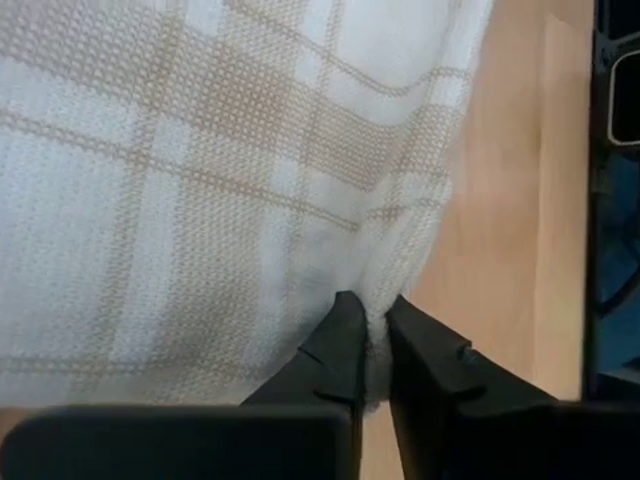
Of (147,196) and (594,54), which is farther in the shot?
(594,54)

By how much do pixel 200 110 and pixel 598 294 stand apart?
8.33 inches

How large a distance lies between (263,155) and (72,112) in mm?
41

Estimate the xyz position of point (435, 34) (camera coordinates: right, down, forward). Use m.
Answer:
(0.035, -0.063, 0.132)

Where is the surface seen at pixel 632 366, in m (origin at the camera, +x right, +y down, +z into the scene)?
(0.157, 0.063, 0.211)

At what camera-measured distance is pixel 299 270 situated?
0.372ft

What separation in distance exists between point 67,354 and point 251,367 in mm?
40

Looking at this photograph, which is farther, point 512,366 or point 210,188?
point 512,366

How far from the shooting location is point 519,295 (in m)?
0.176

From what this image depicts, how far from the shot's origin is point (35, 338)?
0.267 ft

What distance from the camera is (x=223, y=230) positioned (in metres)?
0.101

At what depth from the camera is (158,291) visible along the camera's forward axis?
0.092 m

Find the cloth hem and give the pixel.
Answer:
[367,320]

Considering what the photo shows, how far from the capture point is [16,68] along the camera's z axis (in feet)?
0.262

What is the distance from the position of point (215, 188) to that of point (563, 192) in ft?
0.543

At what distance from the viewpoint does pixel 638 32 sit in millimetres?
215

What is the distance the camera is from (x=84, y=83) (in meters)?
0.086

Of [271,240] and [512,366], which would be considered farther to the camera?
[512,366]
